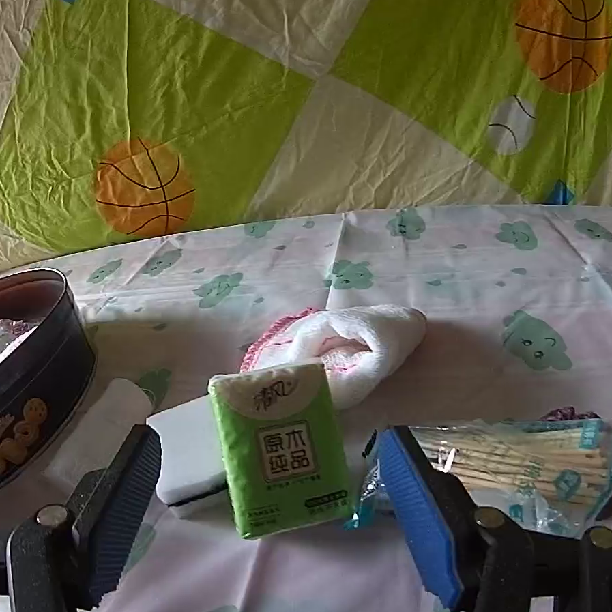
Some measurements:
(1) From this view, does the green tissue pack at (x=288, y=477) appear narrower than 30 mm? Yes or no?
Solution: No.
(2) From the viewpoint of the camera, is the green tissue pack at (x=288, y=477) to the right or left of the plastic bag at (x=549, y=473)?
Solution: left
